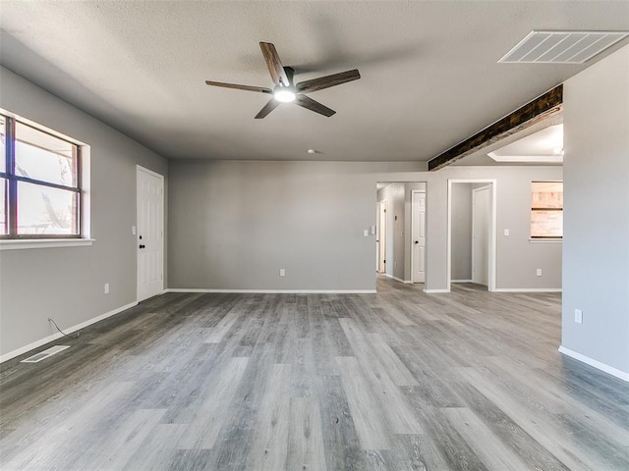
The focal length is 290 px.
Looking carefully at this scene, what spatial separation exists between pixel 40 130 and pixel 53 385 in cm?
238

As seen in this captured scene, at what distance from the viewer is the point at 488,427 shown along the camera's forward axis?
5.22 feet

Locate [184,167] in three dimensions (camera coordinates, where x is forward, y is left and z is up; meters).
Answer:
(5.38, 2.41, 1.27)

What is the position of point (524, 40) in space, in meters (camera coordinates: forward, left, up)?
(1.98, -1.43, 1.33)

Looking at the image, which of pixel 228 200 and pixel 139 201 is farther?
pixel 228 200

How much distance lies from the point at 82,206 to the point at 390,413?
12.5ft

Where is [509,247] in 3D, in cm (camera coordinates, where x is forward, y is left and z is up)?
(557, -375, -24)

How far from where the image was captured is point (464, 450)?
141 centimetres

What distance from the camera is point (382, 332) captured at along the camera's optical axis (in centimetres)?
316

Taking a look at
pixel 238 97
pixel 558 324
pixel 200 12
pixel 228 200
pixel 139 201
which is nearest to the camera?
pixel 200 12

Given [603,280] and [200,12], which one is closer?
[200,12]

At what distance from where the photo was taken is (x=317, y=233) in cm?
540

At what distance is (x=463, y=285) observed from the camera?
20.6 ft

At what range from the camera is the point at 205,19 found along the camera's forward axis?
5.96 ft

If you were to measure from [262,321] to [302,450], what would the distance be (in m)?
2.21

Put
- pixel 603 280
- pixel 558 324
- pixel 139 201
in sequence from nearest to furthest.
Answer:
1. pixel 603 280
2. pixel 558 324
3. pixel 139 201

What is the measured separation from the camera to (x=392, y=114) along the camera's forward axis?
10.6ft

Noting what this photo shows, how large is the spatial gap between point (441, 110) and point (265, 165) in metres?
3.20

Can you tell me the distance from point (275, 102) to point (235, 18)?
28.5 inches

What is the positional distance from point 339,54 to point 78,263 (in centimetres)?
341

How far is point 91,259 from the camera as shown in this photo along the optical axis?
135 inches

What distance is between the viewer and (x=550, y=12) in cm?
175

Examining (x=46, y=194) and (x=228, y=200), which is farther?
(x=228, y=200)
